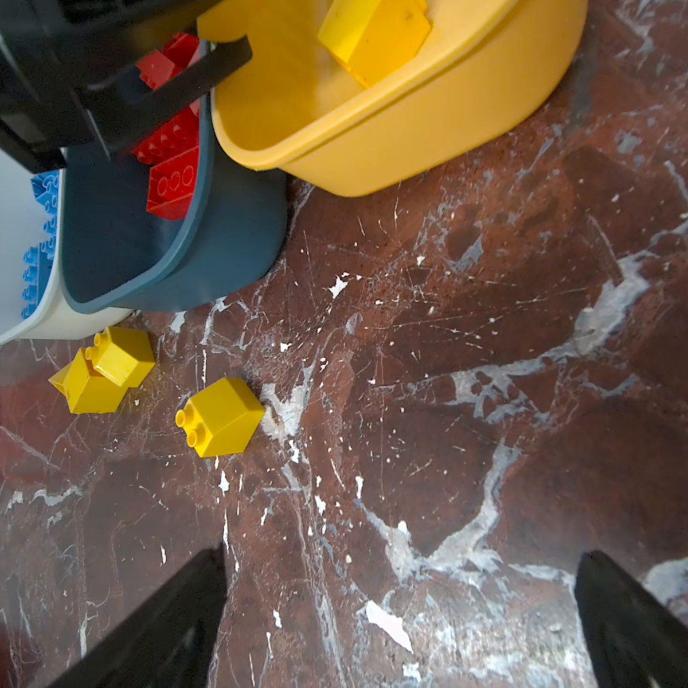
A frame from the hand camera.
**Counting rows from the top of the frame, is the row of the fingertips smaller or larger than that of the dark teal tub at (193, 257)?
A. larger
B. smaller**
A. larger

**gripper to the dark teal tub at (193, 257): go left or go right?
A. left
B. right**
A. left

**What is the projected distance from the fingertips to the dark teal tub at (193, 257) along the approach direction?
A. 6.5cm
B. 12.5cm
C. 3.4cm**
B. 12.5cm

